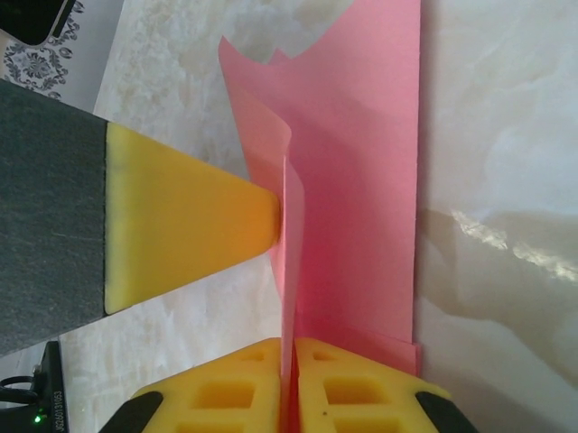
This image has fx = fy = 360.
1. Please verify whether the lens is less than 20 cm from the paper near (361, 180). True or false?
True.
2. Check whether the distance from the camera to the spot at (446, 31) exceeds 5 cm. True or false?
True.
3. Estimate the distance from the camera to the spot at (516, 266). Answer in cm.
6.9
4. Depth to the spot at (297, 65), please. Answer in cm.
12.6
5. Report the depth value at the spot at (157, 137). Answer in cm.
23.6
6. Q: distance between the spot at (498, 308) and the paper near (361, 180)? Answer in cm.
4.5
